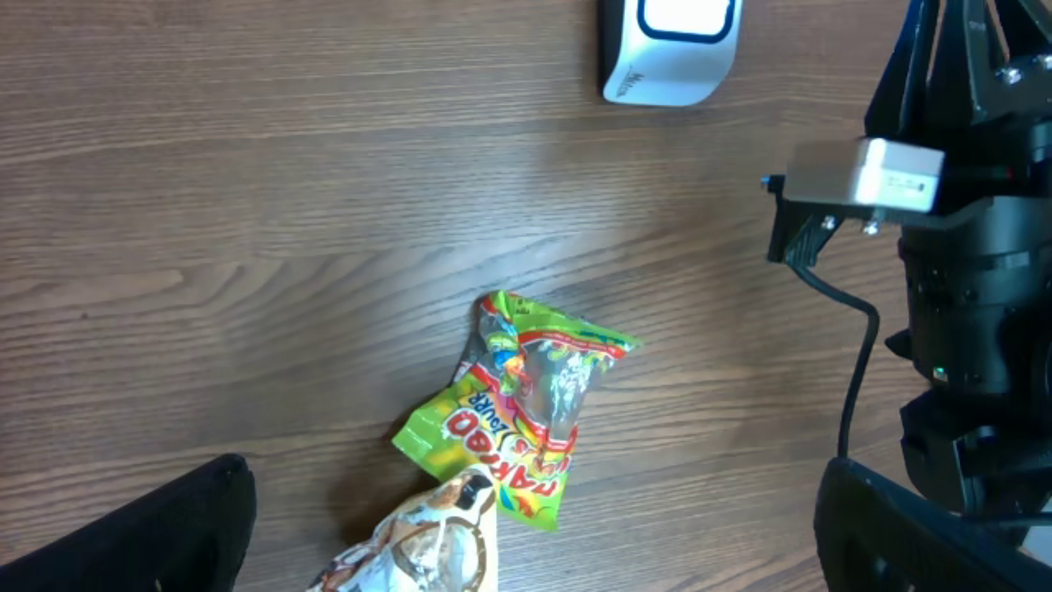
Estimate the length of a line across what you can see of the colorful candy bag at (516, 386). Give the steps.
True span: about 11.8 cm
Edges: (484, 462), (552, 307)
Apparent span = sqrt((552 - 484)^2 + (462 - 307)^2) = 169 px
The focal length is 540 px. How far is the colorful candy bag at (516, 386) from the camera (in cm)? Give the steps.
Distance = focal length * true span / apparent span = 540 * 11.8 / 169 = 37.7 cm
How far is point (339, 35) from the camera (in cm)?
39.6
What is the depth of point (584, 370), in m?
0.367
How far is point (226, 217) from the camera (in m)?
0.376
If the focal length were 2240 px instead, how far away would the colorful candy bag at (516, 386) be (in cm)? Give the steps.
Distance = focal length * true span / apparent span = 2240 * 11.8 / 169 = 156.4 cm
